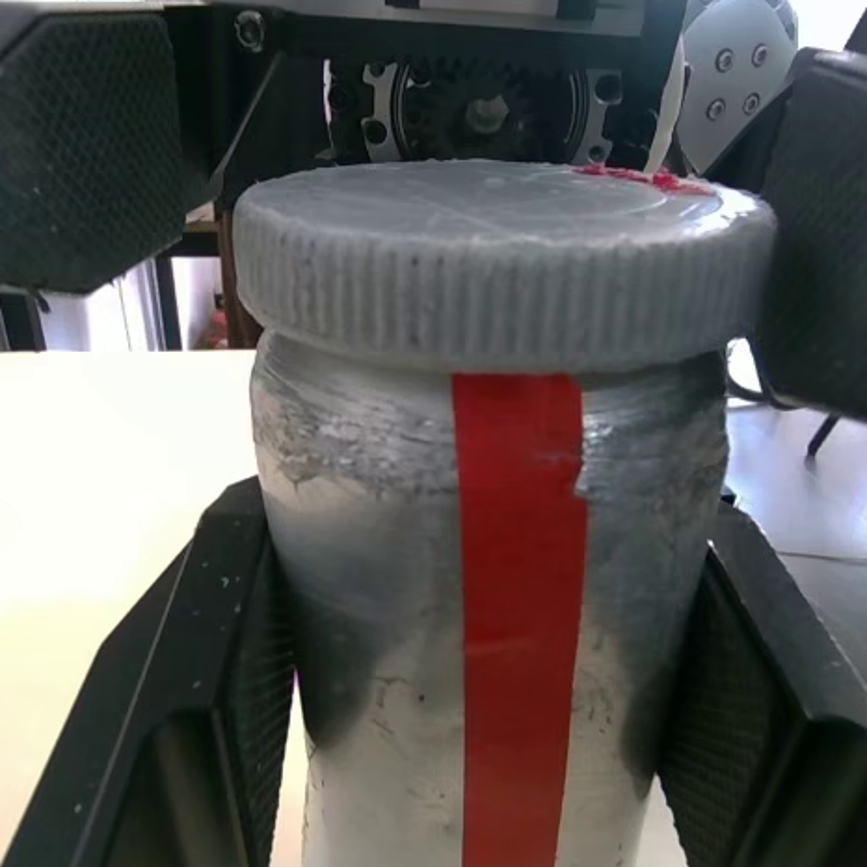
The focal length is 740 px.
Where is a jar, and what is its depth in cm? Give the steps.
Position in the image: (425, 739)
Endpoints: (268, 523), (713, 523)
Apparent size = 713 − 268 = 445 px
Physical size ≈ 4.2 cm
Distance from the camera = focal length × physical size / apparent size = 740 × 4.2 / 445 = 7.0 cm
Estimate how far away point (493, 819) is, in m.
0.07
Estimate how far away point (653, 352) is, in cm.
5.7
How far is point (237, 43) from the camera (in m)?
0.10
